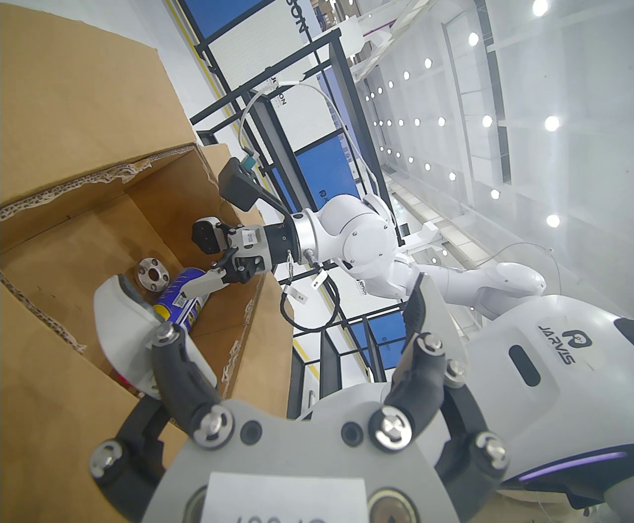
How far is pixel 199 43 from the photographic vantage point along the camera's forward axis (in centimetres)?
235.9

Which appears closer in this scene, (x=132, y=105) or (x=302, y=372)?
(x=132, y=105)

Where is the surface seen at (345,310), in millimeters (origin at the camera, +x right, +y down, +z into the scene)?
(660, 697, 3685)

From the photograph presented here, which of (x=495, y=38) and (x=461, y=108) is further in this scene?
(x=461, y=108)

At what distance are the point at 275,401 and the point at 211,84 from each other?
3.20 metres

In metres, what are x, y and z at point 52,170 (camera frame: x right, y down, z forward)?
(-0.161, -0.061, 0.139)

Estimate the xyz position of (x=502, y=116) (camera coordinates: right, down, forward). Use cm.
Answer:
(342.3, -256.0, 379.7)

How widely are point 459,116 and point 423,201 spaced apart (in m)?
2.01

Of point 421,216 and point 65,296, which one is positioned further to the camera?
point 421,216

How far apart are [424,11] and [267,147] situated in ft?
16.81

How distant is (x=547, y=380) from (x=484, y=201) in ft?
18.93

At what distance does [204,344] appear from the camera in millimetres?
317

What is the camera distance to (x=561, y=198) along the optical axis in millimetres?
3495

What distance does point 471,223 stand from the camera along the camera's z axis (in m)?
5.02

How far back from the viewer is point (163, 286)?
0.37 m

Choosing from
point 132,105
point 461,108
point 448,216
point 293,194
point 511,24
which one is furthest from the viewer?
point 448,216

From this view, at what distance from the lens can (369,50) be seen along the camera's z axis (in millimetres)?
4528

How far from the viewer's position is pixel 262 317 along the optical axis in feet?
1.16

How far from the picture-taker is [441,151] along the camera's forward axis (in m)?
5.24

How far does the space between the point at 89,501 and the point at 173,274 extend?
1.170 ft

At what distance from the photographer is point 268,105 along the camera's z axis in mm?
1043

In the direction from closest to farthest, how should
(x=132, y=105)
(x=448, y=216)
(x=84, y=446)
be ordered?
(x=84, y=446) < (x=132, y=105) < (x=448, y=216)

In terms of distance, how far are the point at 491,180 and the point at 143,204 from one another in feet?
19.23
